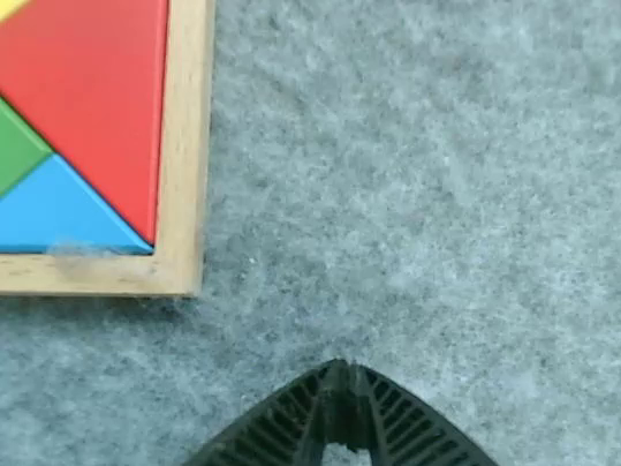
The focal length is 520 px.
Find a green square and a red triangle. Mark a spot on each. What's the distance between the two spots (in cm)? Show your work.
Green square: pixel (24, 149), depth ≈ 12.5 cm
Red triangle: pixel (81, 60), depth ≈ 13.0 cm
Difference in the image plane ≈ 2.6 cm
Depth difference = 13.0 − 12.5 = 0.5 cm
Total distance = √(difference in the image plane² + depth difference²) = √(2.6² + 0.5²) = 2.6 cm
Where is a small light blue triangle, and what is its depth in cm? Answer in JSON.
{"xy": [52, 212], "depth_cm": 12.4}
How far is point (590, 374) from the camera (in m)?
0.140
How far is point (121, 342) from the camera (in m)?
0.129
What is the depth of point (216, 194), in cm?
13.7
